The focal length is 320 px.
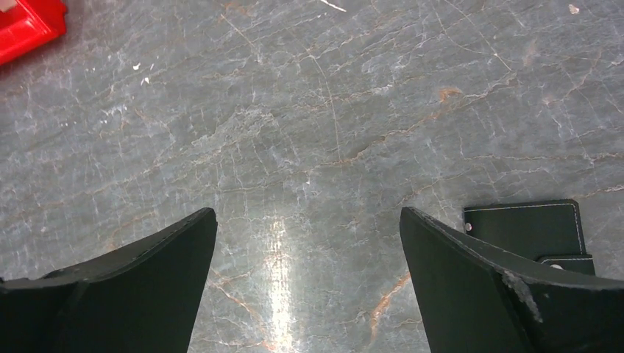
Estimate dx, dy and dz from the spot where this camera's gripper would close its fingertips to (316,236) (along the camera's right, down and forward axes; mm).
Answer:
(7, 38, 151)

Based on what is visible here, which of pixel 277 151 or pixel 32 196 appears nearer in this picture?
pixel 277 151

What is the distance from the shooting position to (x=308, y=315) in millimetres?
292

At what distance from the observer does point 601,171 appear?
0.25 meters

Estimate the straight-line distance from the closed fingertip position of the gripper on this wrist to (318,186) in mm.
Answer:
157

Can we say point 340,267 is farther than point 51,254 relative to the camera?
No

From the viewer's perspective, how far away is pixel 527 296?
0.06 m

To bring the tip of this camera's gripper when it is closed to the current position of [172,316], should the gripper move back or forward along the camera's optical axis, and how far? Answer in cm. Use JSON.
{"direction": "back", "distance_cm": 4.7}

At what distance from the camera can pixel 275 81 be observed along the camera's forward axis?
0.33m

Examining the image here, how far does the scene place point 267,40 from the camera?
0.34m

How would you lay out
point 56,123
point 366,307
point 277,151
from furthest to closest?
point 56,123 → point 277,151 → point 366,307

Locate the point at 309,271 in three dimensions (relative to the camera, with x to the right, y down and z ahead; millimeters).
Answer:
(-1, 87, 297)

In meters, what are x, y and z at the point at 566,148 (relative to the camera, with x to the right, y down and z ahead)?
(0.212, -0.024, 0.260)

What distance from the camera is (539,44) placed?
276mm

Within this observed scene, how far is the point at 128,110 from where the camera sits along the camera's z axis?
0.37 m

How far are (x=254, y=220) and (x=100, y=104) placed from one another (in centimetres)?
25.1

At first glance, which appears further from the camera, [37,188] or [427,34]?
[37,188]

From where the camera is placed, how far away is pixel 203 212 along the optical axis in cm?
13.6

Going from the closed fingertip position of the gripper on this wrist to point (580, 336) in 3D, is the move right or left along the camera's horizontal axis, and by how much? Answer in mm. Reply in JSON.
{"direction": "right", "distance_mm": 48}

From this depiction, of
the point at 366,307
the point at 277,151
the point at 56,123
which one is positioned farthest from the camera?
the point at 56,123

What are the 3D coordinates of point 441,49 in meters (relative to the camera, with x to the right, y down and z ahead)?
(0.122, -0.120, 0.295)

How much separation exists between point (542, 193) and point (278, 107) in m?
0.25

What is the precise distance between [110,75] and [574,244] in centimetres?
50.2

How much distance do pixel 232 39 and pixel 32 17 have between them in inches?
9.53

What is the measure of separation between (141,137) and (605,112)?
0.45 metres

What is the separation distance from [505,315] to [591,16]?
32.6 cm

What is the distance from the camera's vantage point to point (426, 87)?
0.965ft
